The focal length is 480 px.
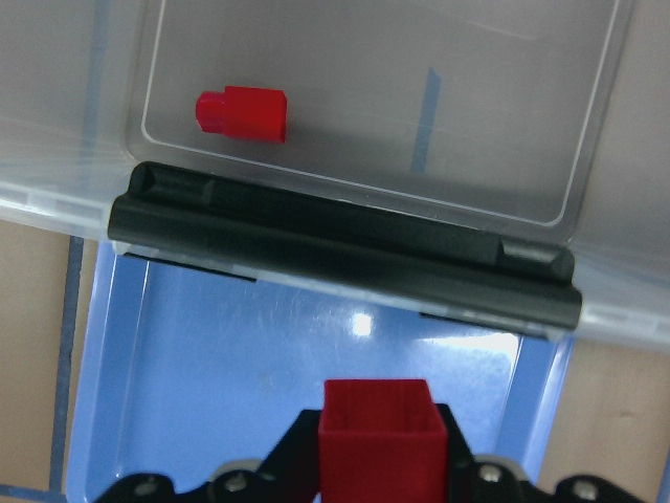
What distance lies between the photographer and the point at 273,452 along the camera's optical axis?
0.403 feet

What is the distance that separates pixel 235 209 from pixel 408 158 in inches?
7.43

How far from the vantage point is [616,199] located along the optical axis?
13.29 inches

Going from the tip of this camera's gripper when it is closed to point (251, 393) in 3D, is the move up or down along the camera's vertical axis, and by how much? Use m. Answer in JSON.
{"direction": "down", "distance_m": 0.049}

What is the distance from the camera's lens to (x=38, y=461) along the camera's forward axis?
14.68 inches

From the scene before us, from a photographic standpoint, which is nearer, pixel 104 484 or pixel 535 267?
pixel 535 267

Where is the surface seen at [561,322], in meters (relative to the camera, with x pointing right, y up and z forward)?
(0.084, -0.027, 0.182)

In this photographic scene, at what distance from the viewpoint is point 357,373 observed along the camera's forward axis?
0.366m

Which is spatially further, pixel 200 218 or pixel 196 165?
pixel 196 165

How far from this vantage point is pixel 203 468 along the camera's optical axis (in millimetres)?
373

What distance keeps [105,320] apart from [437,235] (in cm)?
25.6

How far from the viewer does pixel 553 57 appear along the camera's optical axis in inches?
13.41

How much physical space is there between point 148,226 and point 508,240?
139 mm

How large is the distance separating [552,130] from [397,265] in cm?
22.8

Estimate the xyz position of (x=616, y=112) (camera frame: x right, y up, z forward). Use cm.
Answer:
(19.7, 9.8, 34.3)

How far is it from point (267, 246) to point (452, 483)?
0.337 ft

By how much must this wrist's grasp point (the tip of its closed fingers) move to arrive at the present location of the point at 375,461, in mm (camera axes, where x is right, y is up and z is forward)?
(-3, 6, -39)

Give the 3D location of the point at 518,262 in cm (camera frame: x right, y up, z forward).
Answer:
(6.9, -0.4, 18.8)

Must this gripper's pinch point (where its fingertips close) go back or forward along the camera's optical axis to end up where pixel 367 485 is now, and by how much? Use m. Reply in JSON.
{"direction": "back", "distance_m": 0.038}

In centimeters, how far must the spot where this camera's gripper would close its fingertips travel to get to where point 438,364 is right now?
21.6

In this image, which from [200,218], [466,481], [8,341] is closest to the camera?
[466,481]

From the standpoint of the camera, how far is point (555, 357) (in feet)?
1.116

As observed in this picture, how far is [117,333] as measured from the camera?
1.139 ft

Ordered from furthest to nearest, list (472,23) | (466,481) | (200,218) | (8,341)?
(8,341), (472,23), (200,218), (466,481)

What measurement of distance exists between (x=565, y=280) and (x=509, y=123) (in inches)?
7.56

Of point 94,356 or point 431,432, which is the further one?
point 94,356

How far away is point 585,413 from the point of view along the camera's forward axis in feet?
1.223
